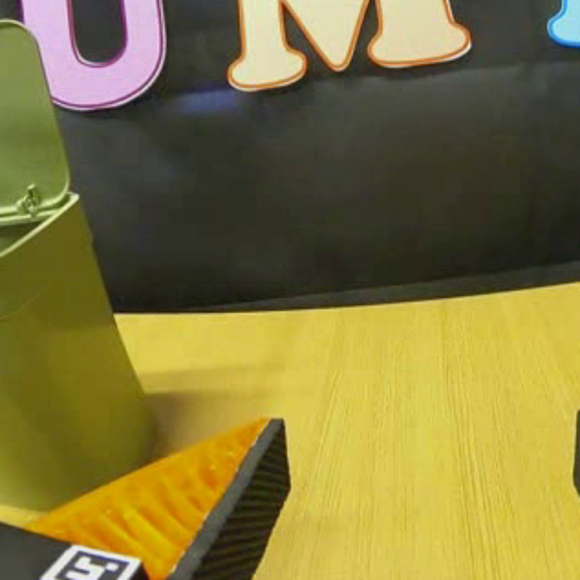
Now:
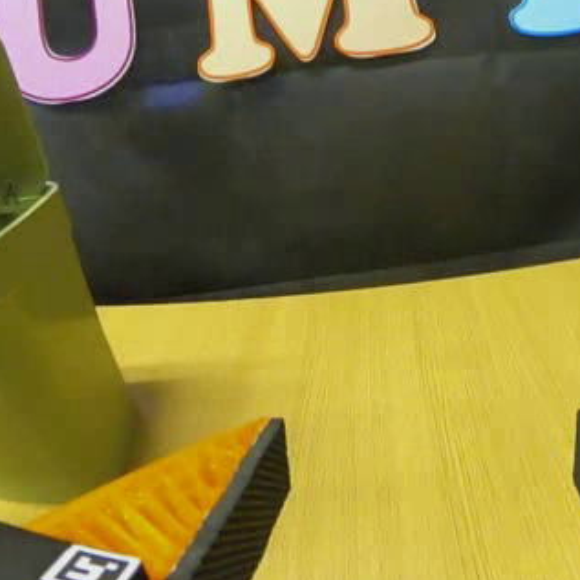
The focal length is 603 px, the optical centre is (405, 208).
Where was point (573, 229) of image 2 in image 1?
out of view
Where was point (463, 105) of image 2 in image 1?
[500, 116]
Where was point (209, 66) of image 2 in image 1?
[239, 75]
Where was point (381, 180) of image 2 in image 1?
[415, 193]
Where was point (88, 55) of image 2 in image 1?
[118, 62]
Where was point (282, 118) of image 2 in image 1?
[314, 128]
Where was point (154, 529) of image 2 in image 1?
on the gripper
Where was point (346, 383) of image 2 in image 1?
[369, 393]
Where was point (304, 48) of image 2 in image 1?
[337, 57]
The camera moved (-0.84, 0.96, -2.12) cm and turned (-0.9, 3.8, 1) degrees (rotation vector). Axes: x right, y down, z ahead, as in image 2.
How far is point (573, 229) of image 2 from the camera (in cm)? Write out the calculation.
Same point in image 1: out of view, so can't triangulate
Depth by eye ~ 93.8 cm
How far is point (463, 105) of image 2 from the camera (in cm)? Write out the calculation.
Same point in image 1: (500, 116)
Lens distortion: too large to triangulate
Depth by eye ~ 86.5 cm
